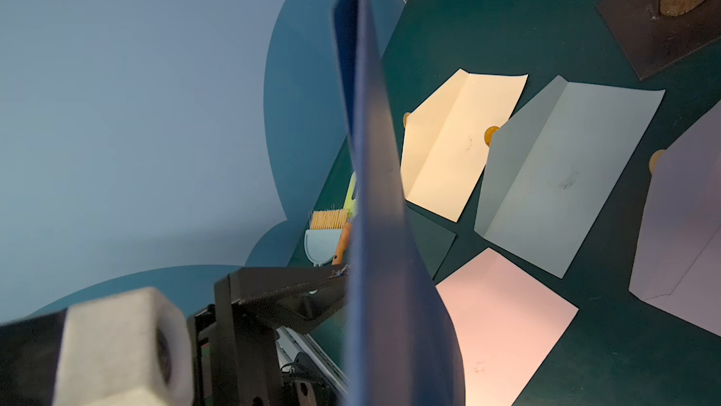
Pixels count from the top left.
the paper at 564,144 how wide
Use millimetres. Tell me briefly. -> The paper at 564,144 is approximately 142mm in width.
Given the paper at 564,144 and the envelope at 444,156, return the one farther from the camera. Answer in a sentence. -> Between the paper at 564,144 and the envelope at 444,156, the more distant from the lens is the envelope.
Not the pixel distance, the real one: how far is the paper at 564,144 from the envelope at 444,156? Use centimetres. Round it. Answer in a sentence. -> The 3D distance between the paper at 564,144 and the envelope at 444,156 comes to 18cm.
